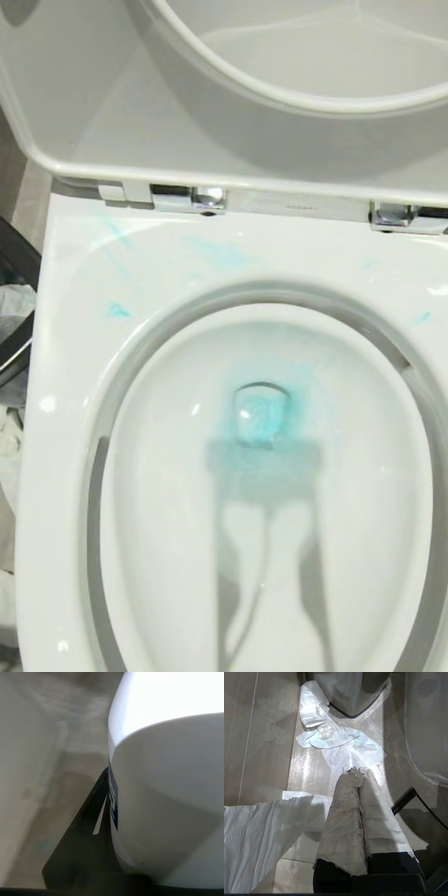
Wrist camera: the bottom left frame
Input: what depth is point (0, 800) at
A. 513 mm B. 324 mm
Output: B
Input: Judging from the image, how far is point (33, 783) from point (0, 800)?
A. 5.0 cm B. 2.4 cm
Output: A
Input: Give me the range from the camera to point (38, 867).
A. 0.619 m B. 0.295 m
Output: B
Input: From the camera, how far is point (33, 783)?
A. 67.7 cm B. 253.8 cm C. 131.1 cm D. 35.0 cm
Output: D
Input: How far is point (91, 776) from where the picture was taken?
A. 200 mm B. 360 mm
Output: B
